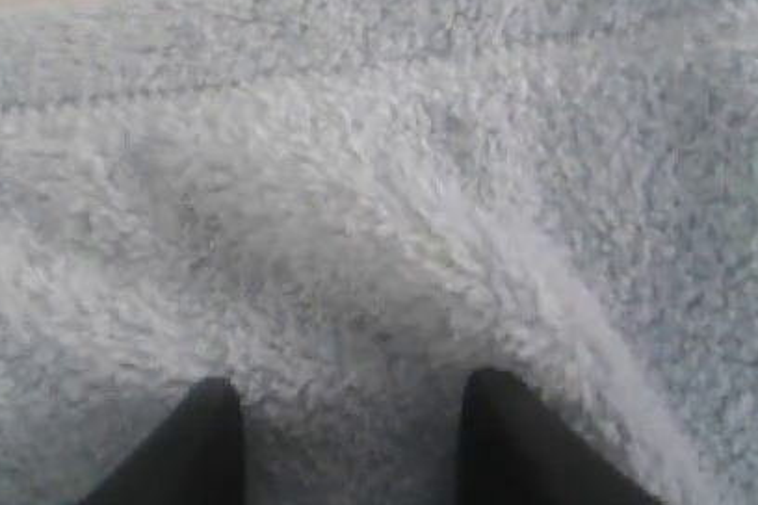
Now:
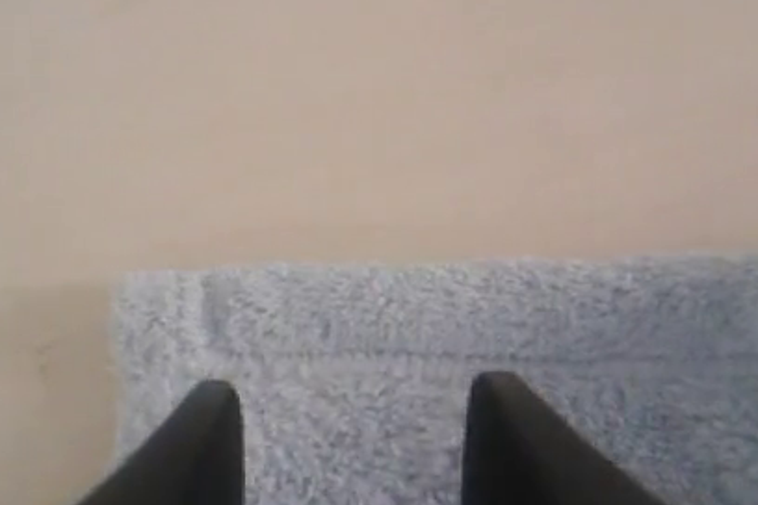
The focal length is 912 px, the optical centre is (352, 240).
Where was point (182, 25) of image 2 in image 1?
out of view
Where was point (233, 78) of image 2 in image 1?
out of view
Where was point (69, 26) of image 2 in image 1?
out of view
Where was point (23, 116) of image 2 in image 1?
out of view
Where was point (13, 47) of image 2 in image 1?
out of view
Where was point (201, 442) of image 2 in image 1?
on the gripper
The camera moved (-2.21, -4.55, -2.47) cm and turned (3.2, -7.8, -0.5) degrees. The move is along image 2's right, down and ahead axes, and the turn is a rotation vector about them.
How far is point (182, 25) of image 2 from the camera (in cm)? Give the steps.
Match in image 1: out of view, so can't triangulate
Depth ≈ 21.0 cm
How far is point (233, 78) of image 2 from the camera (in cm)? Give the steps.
Match in image 1: out of view, so can't triangulate
Depth ≈ 20.3 cm
